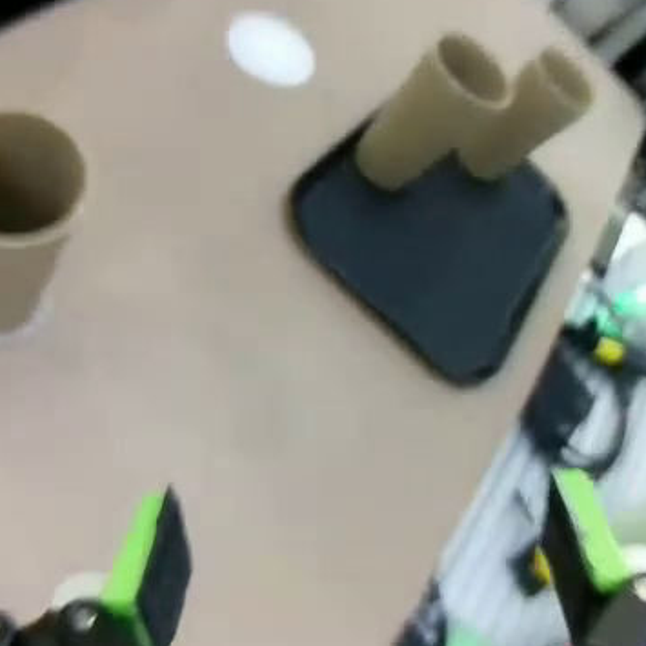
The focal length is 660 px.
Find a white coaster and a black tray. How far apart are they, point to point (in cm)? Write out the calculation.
White coaster: pixel (270, 50), depth ≈ 68.6 cm
Black tray: pixel (448, 255), depth ≈ 66.4 cm
Gap across the image ≈ 28.8 cm
Depth gap = 68.6 - 66.4 = 2.2 cm
Straight-line distance = √(gap across the image² + depth gap²) = √(28.8² + 2.2²) = 28.9 cm
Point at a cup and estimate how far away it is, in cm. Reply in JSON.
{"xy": [554, 90], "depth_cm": 61.3}
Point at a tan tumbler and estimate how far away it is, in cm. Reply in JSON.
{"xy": [11, 168], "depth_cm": 37.5}
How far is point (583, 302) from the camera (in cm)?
96.0
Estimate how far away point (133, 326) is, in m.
0.49
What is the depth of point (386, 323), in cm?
59.3
